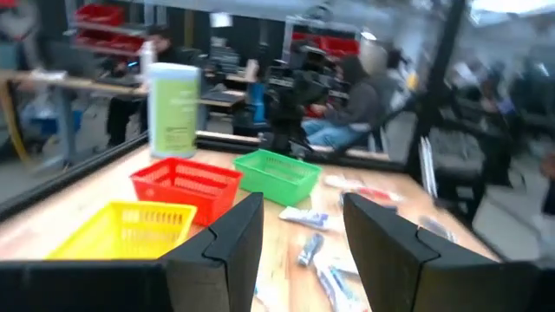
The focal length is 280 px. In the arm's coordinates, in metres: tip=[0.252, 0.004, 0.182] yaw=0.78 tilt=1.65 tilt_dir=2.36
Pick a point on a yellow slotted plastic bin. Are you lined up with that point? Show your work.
Yellow slotted plastic bin: at (135, 230)
Spot straight below the gripper: below the picture
Gap right in the picture ≈ -0.164 m
Gap up in the picture ≈ 0.211 m
Picture right, in the arm's axes = (cos(yaw), sin(yaw)) = (cos(0.78), sin(0.78)) = (0.711, 0.703)
Picture up, in the arm's axes = (-sin(yaw), cos(yaw)) = (-0.703, 0.711)
Move = gap right · picture right + gap up · picture up = -0.164 · (0.711, 0.703) + 0.211 · (-0.703, 0.711) = (-0.265, 0.035) m
New position = tip + move = (0.252, 0.004) + (-0.265, 0.035) = (-0.013, 0.039) m
Distance to move = √((-0.265)² + 0.035²) = 0.267 m
Lined up (within 0.02 m)? 0.267 ≥ 0.02, so no
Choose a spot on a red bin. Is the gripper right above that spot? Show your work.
Red bin: at (160, 187)
Spot straight below the gripper: below the picture
Gap right in the picture ≈ -0.167 m
Gap up in the picture ≈ 0.293 m
Picture right, in the arm's axes = (cos(yaw), sin(yaw)) = (cos(0.78), sin(0.78)) = (0.711, 0.703)
Picture up, in the arm's axes = (-sin(yaw), cos(yaw)) = (-0.703, 0.711)
Move = gap right · picture right + gap up · picture up = -0.167 · (0.711, 0.703) + 0.293 · (-0.703, 0.711) = (-0.325, 0.091) m
New position = tip + move = (0.252, 0.004) + (-0.325, 0.091) = (-0.073, 0.095) m
Distance to move = √((-0.325)² + 0.091²) = 0.337 m
Lined up (within 0.02 m)? 0.337 ≥ 0.02, so no
